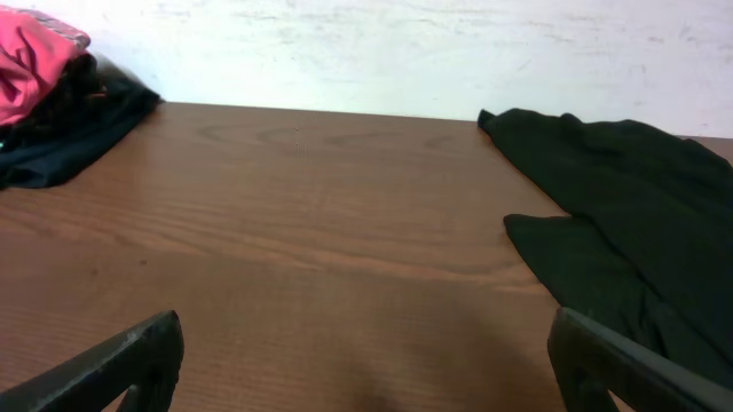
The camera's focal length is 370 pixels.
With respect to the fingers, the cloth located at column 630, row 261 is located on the right.
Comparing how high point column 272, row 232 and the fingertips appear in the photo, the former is higher.
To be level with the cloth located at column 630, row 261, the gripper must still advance 7.7 inches.
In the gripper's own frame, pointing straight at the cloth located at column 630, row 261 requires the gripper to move down.
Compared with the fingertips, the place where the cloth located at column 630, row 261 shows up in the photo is higher.
